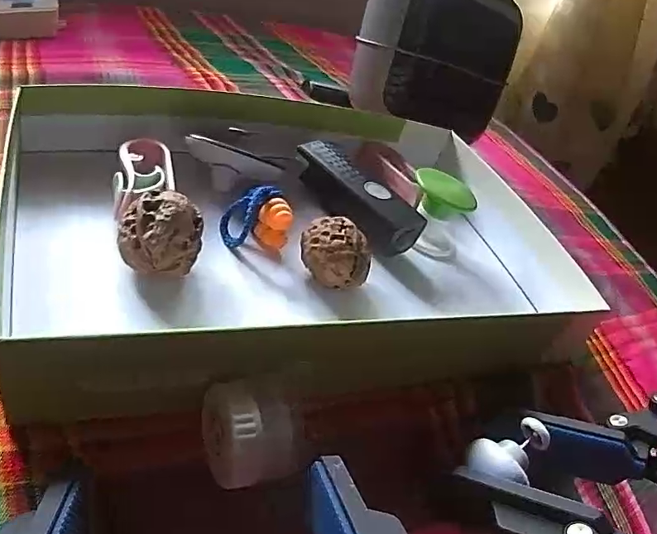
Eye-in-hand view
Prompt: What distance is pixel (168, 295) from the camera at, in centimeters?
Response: 16.6

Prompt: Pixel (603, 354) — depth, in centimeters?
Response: 25.3

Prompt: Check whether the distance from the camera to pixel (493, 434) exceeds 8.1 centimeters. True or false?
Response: True

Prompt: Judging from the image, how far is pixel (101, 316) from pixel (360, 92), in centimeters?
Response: 25.3

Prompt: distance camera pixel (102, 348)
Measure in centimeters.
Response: 10.4

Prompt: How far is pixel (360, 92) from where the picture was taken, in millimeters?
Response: 339

